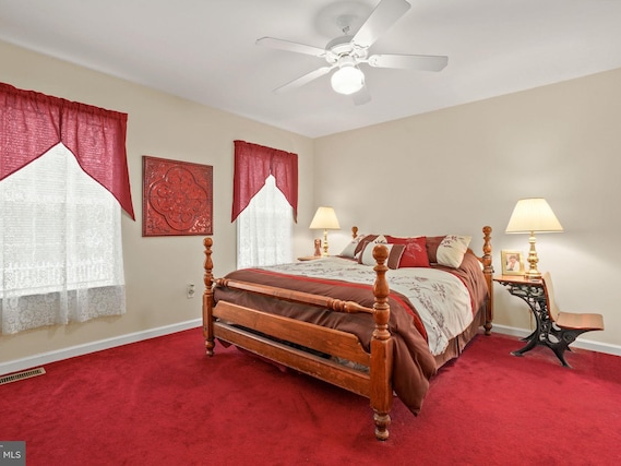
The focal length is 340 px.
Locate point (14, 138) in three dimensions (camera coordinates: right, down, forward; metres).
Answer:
(-2.22, -0.71, 2.45)

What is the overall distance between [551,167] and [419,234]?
4.71 ft

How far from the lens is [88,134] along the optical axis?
285 centimetres

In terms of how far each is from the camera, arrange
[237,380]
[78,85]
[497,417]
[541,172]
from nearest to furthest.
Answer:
[497,417]
[237,380]
[78,85]
[541,172]

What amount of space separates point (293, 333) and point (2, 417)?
1735mm

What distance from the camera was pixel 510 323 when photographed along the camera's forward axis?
354cm

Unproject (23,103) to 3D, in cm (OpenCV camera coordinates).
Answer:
(-220, -100, 250)

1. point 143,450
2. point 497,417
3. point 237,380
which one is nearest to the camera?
point 143,450

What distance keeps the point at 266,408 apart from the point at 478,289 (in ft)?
7.42

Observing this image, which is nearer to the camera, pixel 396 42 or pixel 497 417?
pixel 497 417

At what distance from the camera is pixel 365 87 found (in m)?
2.57

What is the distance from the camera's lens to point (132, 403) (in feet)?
6.80

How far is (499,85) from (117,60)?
11.5ft

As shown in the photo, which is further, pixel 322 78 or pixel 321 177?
pixel 321 177

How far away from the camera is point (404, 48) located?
260cm

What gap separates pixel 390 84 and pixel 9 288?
3625 mm

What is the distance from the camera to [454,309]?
2494 mm

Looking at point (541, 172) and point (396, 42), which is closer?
point (396, 42)

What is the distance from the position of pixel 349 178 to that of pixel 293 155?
2.86 feet

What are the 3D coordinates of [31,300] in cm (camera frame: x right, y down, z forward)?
(-219, 53, 256)

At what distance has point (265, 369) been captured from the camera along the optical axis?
257 centimetres

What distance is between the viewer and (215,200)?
3.88 metres

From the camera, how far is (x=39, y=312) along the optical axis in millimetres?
2603
